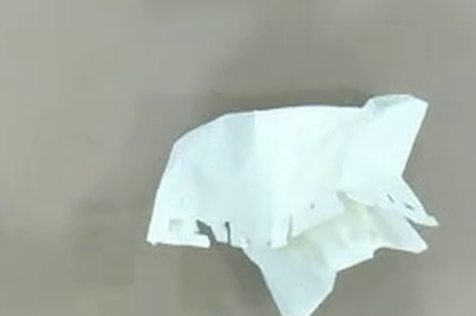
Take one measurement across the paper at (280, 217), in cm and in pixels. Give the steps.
Real span: about 8.1 cm
Edges: (147, 233), (417, 201)
Span in pixels = sqrt((417 - 147)^2 + (233 - 201)^2) = 272 px
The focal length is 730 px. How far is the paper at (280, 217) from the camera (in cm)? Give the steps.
Distance = focal length * real span / span in pixels = 730 * 8.1 / 272 = 21.7 cm
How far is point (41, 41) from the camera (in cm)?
22.2
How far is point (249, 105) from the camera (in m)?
0.23
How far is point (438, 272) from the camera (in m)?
0.25
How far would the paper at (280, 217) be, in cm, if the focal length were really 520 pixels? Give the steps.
Distance = focal length * real span / span in pixels = 520 * 8.1 / 272 = 15.5 cm
